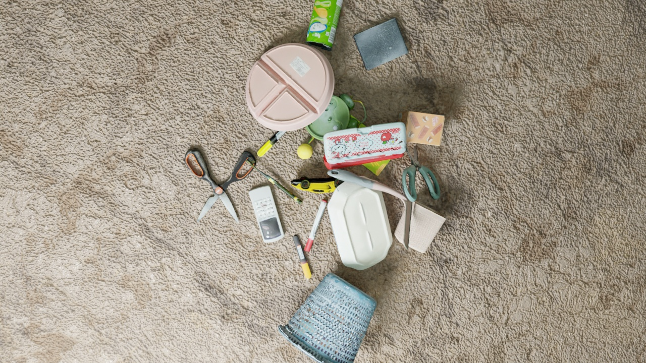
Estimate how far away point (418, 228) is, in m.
1.184
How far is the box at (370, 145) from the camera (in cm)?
114.5
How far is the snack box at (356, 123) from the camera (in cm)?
121.6
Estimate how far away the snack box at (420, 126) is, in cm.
119.0
